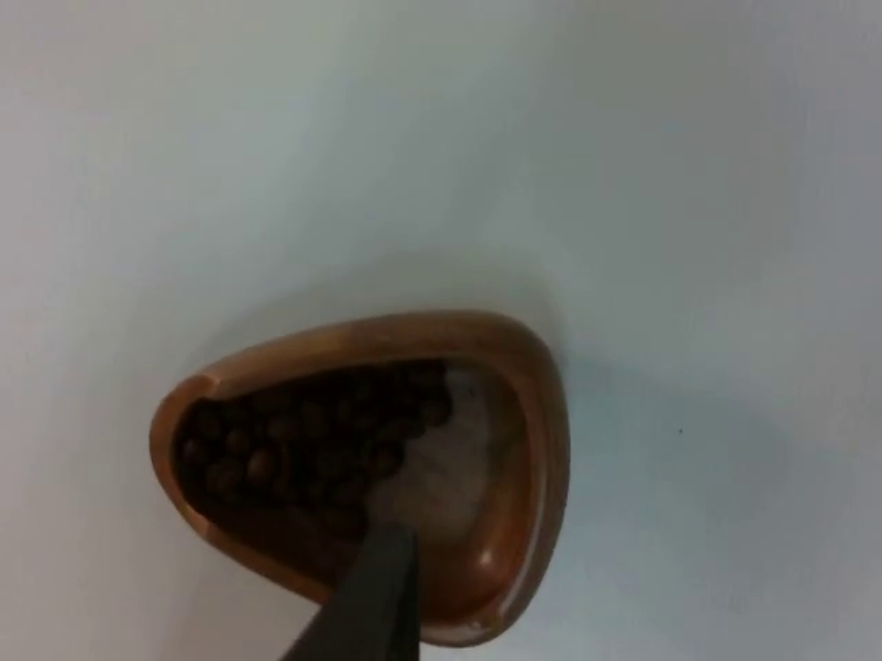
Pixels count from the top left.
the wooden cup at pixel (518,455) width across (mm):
85
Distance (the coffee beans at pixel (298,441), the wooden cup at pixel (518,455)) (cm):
5
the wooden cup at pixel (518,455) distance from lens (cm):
19
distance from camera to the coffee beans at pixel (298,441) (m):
0.19
